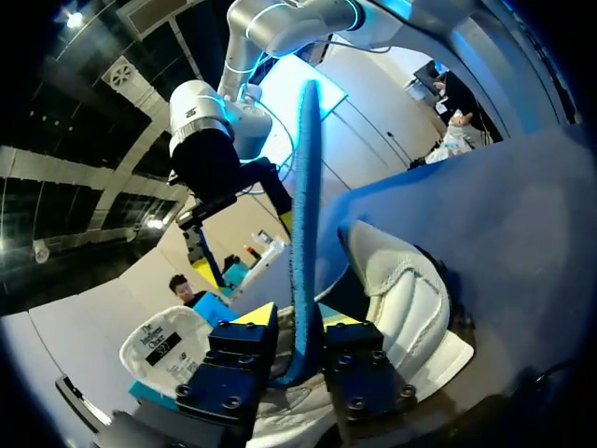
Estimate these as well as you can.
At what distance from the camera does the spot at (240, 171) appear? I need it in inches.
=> 8.2in
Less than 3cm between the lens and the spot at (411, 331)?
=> no
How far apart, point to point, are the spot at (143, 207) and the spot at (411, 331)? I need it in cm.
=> 753.0cm
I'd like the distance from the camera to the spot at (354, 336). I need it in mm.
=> 72mm
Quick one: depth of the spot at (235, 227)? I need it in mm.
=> 2237mm
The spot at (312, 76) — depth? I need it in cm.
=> 120.6cm
